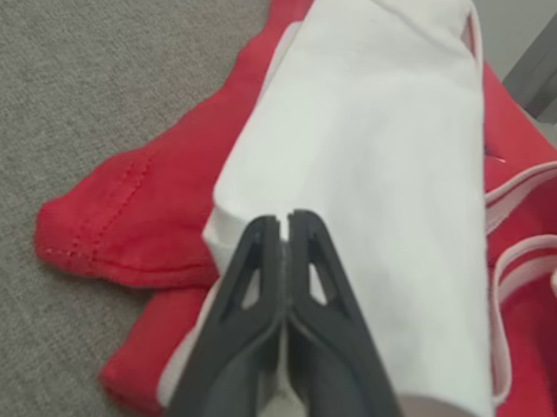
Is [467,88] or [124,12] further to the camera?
[124,12]

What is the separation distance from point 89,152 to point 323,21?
0.249 feet

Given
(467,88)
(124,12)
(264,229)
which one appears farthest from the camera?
(124,12)

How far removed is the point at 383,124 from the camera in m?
0.131

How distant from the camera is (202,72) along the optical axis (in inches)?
8.23

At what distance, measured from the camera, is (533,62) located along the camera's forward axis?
573mm

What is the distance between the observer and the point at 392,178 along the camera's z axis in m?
0.120

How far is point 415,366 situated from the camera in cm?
9.1

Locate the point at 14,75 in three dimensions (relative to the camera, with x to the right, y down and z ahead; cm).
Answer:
(-8.0, -4.1, 17.5)

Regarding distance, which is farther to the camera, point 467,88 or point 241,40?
point 241,40

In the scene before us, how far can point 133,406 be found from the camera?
128 millimetres

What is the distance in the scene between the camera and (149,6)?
0.733 feet

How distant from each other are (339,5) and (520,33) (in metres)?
0.490

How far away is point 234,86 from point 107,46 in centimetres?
4.8

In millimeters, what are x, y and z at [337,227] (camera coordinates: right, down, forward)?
(11, 3, 111)

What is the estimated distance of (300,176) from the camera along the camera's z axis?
0.385 ft

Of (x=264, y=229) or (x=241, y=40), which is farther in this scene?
(x=241, y=40)

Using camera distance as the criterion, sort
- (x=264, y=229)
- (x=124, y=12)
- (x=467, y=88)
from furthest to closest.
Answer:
(x=124, y=12) → (x=467, y=88) → (x=264, y=229)

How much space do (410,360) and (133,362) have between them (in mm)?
63

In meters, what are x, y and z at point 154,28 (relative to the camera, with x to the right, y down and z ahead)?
(-0.046, -0.067, 0.215)

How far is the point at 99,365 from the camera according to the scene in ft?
0.433

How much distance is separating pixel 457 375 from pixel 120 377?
7.0 cm

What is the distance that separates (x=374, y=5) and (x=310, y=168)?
0.191 feet
